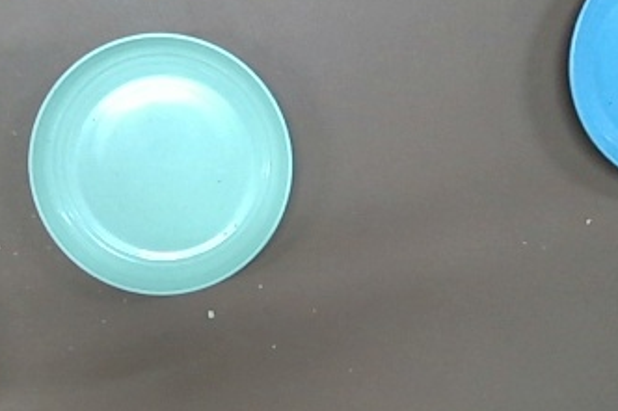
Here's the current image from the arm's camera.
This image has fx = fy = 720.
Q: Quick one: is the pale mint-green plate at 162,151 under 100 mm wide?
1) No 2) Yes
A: 1)
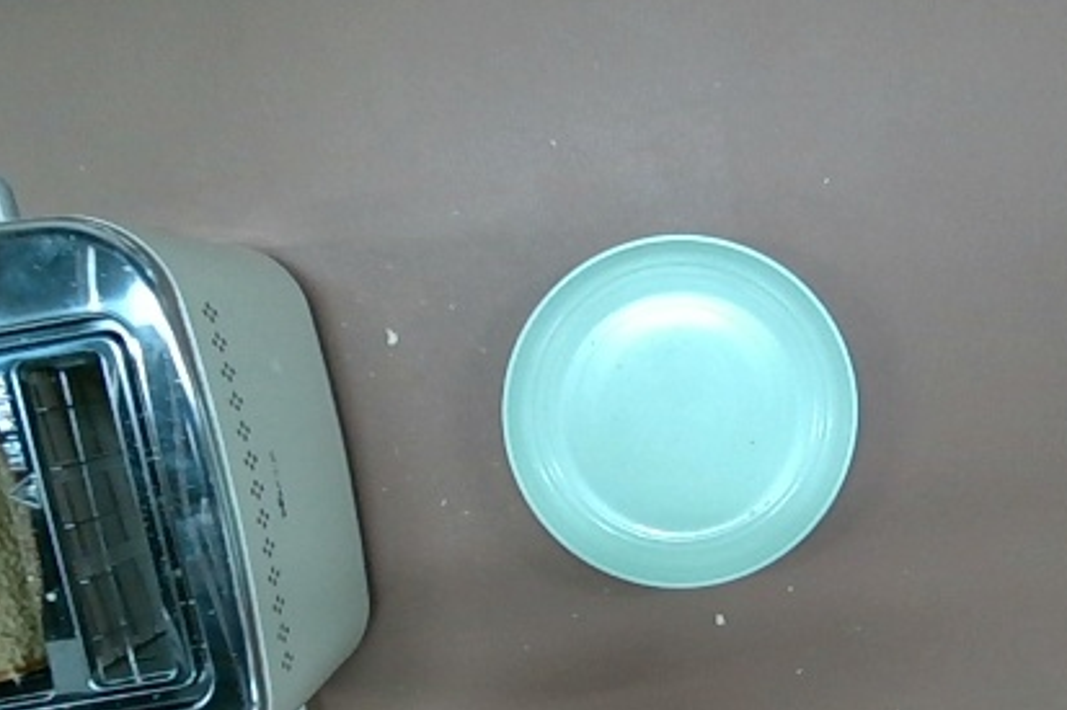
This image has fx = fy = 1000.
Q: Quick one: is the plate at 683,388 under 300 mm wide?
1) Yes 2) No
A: 1)
